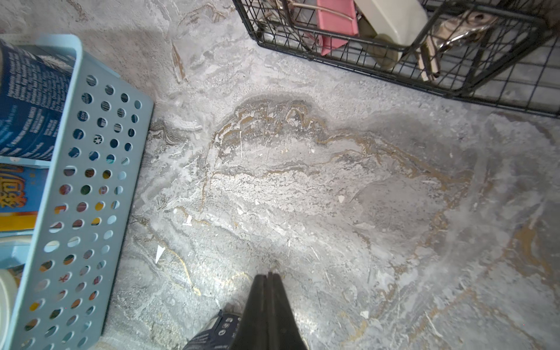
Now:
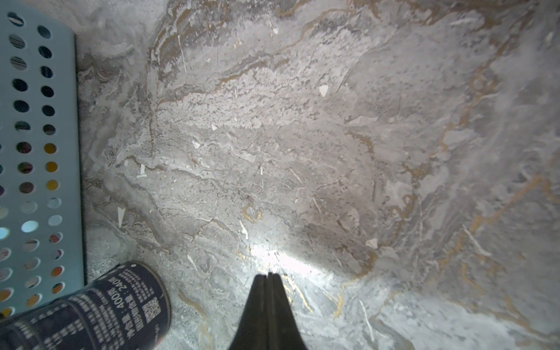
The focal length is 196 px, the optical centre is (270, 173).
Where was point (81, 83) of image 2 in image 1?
[149, 139]
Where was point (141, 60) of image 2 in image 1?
[206, 138]
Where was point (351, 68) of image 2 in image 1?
[360, 190]
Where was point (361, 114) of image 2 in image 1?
[364, 221]
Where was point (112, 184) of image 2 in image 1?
[157, 225]
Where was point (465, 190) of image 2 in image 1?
[427, 288]
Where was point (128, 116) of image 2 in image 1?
[185, 176]
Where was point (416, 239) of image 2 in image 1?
[394, 317]
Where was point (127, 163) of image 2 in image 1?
[175, 211]
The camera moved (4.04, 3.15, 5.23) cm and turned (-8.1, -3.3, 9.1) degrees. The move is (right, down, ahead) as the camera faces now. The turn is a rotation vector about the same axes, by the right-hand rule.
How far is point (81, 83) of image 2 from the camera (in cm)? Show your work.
Same point in image 1: (149, 139)
Lens distortion: small, but non-square pixels can throw off triangulation
Depth ≈ 18.7 cm
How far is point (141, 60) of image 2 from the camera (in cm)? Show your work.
Same point in image 1: (206, 138)
Lens distortion: small, but non-square pixels can throw off triangulation
Depth ≈ 16.0 cm
